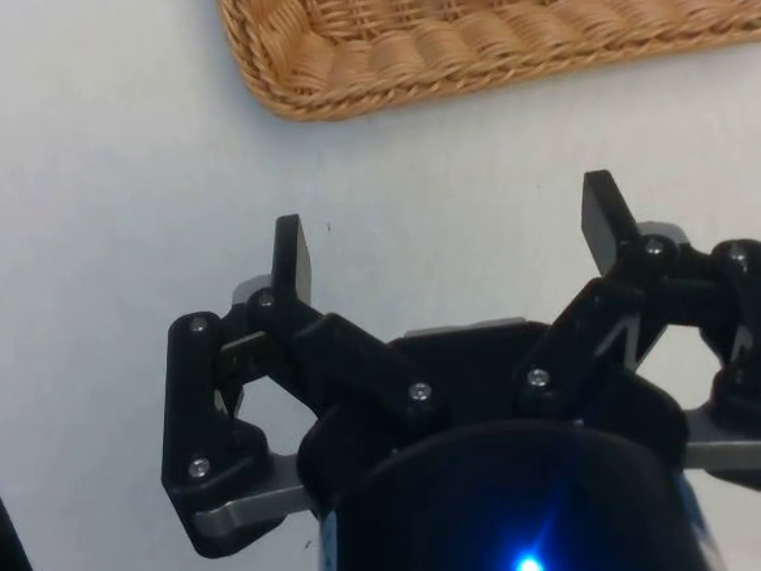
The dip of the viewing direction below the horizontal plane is 67°.
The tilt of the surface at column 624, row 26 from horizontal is 73°.
